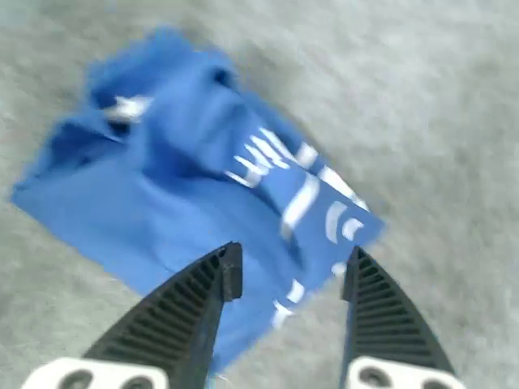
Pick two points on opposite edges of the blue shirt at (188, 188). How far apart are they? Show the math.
Physical size: about 15.9 cm
Edges: (85, 99), (310, 295)
Apparent size = sqrt((310 - 85)^2 + (295 - 99)^2) = 298 px
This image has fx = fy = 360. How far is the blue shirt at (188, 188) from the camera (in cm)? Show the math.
Depth = focal length * physical size / apparent size = 360 * 15.9 / 298 = 19.2 cm
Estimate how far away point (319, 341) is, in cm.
24.1
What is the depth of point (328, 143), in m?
0.199
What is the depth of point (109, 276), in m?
0.220
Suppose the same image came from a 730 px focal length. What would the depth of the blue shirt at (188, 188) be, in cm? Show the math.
Depth = focal length * physical size / apparent size = 730 * 15.9 / 298 = 38.9 cm
